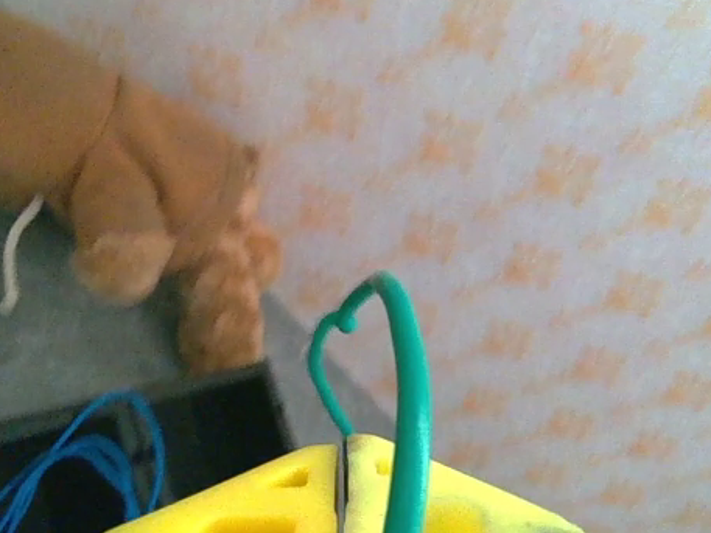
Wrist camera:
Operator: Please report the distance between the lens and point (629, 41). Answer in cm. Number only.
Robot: 41.3
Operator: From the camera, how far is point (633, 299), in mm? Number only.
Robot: 550
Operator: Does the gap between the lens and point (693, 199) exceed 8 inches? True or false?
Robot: True.
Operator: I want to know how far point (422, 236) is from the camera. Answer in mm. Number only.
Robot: 540
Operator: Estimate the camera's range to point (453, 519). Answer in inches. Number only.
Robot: 2.8
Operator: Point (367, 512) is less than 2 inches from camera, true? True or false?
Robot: False.
